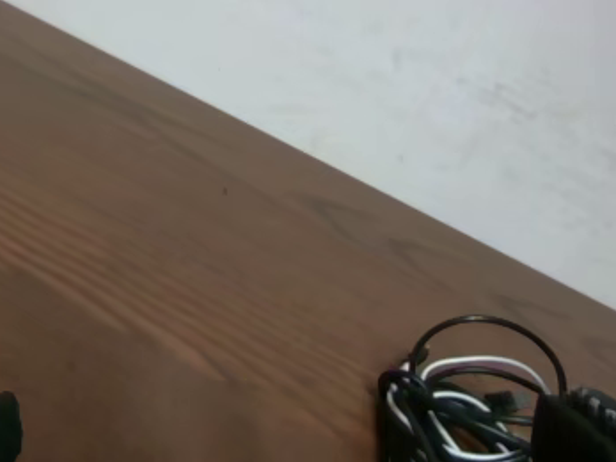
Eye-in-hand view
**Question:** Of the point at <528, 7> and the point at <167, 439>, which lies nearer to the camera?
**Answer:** the point at <167, 439>

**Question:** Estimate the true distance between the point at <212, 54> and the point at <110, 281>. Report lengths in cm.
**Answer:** 30.7 centimetres

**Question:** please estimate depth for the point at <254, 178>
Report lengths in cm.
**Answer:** 51.0 centimetres

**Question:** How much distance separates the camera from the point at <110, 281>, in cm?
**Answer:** 33.7 centimetres

